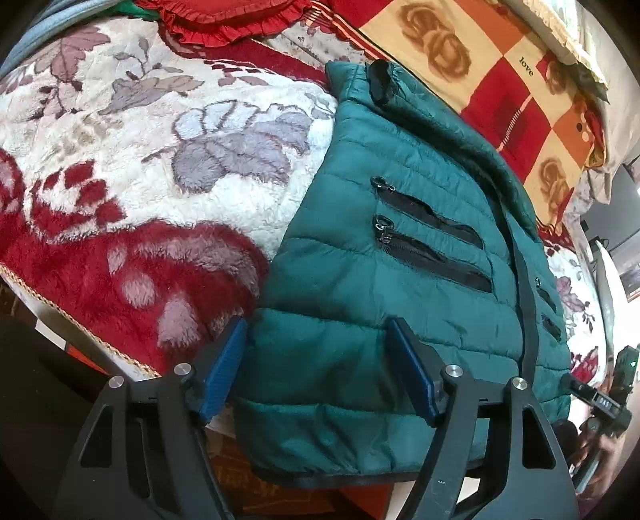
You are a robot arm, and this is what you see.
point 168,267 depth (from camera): 11.8 centimeters
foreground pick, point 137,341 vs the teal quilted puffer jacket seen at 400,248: point 137,341
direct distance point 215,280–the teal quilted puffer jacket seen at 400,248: 10.8 centimeters
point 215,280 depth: 12.2 centimeters
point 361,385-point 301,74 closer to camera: point 361,385
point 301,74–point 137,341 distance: 43.1 centimeters
